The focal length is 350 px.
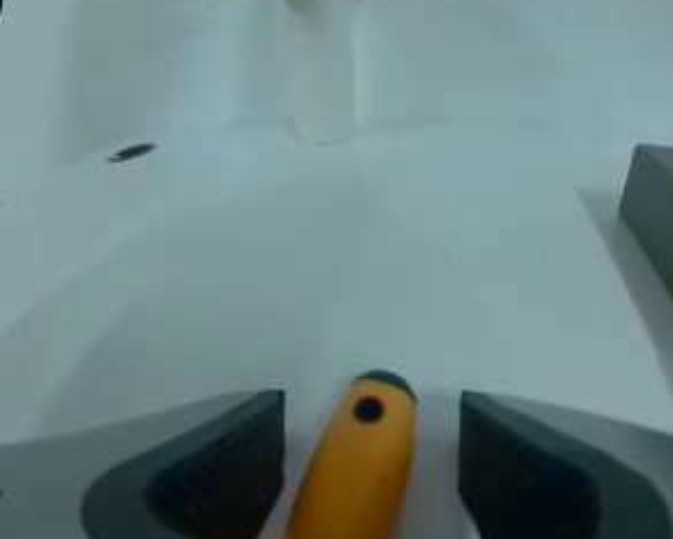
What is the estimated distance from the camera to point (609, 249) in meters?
0.165

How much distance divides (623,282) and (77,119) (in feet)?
2.703

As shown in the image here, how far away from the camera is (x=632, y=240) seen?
0.168 meters

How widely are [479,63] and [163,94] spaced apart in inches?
17.74

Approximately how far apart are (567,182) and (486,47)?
0.612 ft

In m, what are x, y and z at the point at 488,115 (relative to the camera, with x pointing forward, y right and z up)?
(0.346, 0.170, 0.172)

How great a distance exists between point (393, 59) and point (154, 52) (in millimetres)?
358

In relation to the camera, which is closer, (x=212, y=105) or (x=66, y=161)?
(x=212, y=105)

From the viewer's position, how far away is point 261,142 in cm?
38.2

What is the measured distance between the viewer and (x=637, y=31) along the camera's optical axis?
237 mm

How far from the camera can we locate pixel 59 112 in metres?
0.574

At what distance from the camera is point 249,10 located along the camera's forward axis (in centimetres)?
35.9

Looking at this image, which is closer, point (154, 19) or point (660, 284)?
point (660, 284)

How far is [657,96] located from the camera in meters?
0.266

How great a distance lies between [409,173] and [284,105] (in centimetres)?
24.1

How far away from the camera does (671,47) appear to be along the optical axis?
23.0 cm

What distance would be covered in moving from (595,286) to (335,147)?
0.271 meters

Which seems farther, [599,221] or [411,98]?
[411,98]

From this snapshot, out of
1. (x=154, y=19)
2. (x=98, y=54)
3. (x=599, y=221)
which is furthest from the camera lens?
(x=98, y=54)

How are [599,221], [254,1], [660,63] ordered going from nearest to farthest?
[599,221]
[660,63]
[254,1]

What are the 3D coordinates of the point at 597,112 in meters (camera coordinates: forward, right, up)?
(0.302, 0.289, 0.168)

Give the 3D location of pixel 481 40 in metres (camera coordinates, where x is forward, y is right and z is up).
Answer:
(0.303, 0.151, 0.240)

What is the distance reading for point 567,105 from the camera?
1.019 ft
